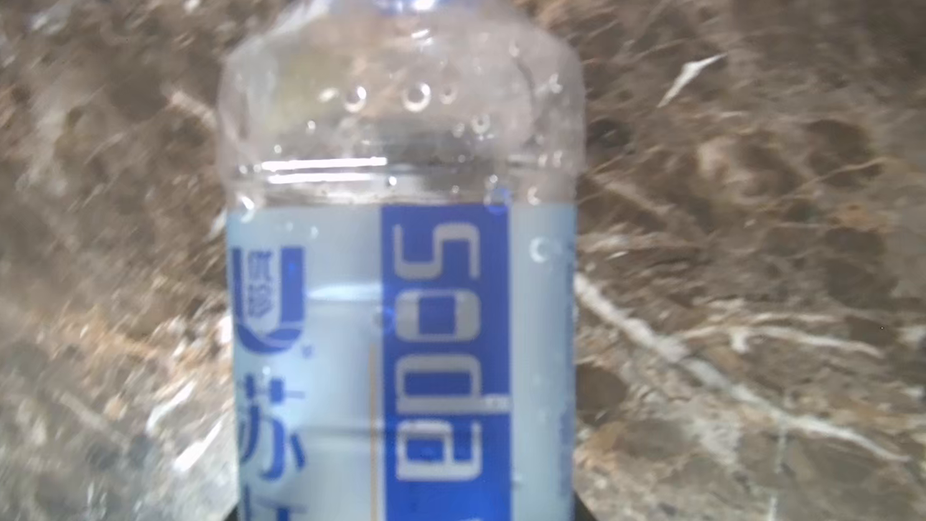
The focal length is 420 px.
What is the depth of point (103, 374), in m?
0.147
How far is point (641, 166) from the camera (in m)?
0.115
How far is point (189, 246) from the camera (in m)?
0.139
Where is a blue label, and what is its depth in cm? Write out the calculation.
Location: (444, 246)
Edge pixels: (384, 414), (509, 413)
Size in pixels = sqrt((509 - 384)^2 + (414 - 413)^2) = 125 px
Physical size: about 1.6 cm
Depth = focal length * physical size / size in pixels = 420 * 1.6 / 125 = 5.4 cm
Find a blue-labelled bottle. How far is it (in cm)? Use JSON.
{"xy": [403, 304], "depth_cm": 5.1}
